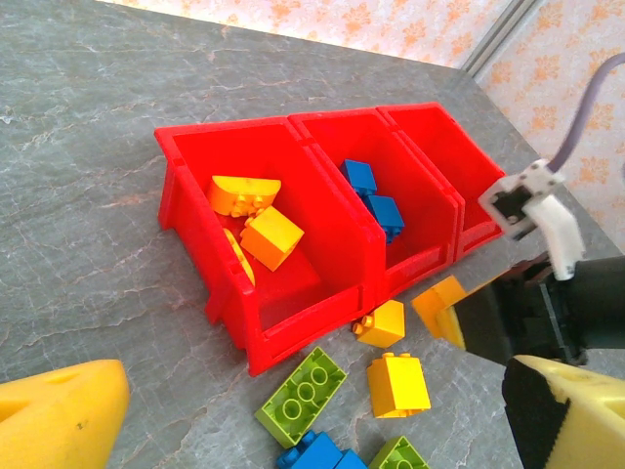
- Would a student be correct in claiming the camera is closer to the blue brick at (315,451) than to the blue lego at (358,175)?
- yes
- If the blue lego at (358,175) gets picked up only if it is not farther from the camera than the blue brick at (315,451), does the blue lego at (358,175) get picked up?
- no
